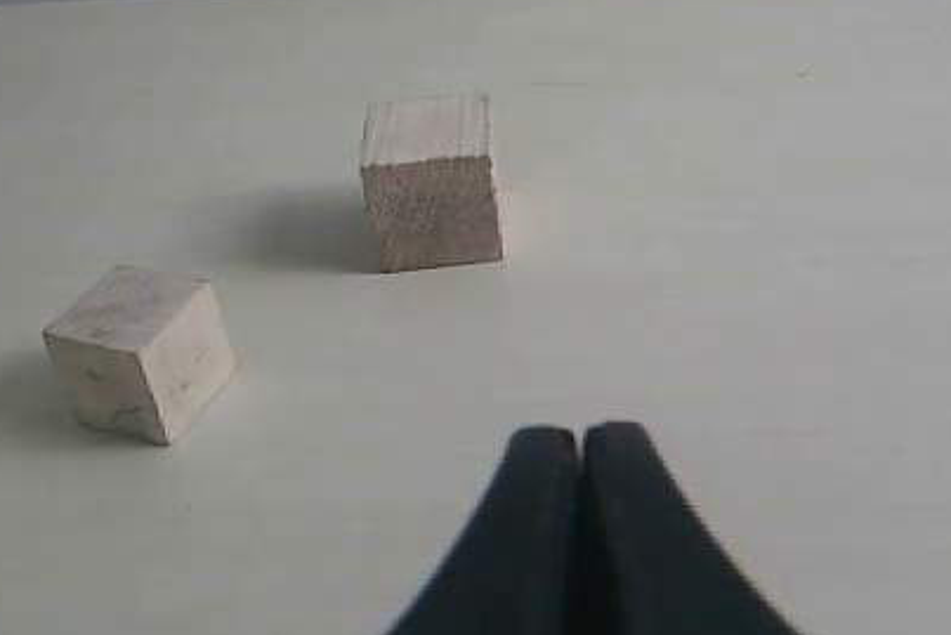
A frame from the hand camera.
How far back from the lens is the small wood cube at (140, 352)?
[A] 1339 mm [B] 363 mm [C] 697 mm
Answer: [B]
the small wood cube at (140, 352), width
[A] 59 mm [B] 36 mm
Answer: [A]
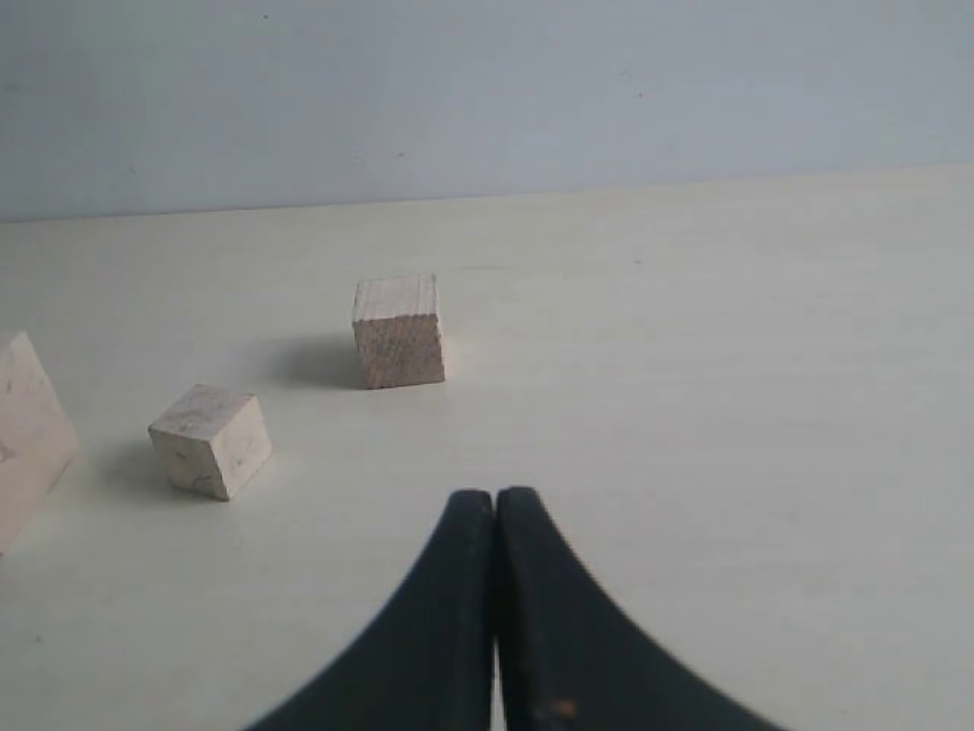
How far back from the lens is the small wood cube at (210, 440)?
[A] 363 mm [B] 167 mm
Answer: [A]
